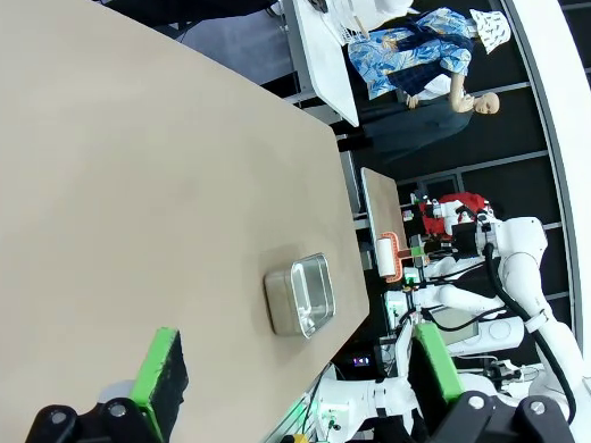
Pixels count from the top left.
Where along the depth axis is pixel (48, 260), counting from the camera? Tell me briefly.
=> About 0.31 m.
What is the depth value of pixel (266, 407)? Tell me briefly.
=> Roughly 0.58 m.
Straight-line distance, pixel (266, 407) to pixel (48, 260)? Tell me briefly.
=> Roughly 0.41 m.
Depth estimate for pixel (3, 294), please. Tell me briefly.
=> 0.26 m or so.
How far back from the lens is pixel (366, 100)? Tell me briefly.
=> 2.18 m, roughly.
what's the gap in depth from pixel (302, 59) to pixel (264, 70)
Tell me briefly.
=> Close to 1.67 m.
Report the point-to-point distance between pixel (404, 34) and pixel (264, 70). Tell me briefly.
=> I'd say 1.27 m.
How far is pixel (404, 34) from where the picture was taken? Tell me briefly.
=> About 1.94 m from the camera.
